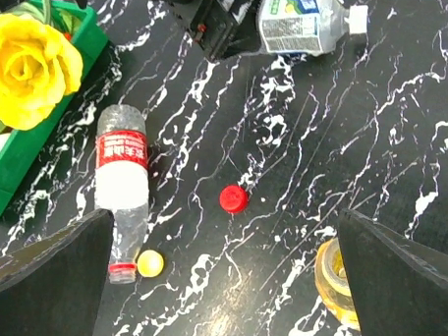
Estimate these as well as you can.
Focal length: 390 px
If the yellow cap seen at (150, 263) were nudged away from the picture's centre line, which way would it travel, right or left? left
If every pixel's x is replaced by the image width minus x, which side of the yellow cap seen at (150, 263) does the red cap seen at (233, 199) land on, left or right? left
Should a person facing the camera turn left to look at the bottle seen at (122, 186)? no
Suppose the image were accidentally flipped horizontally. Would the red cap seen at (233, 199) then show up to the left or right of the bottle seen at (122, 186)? left
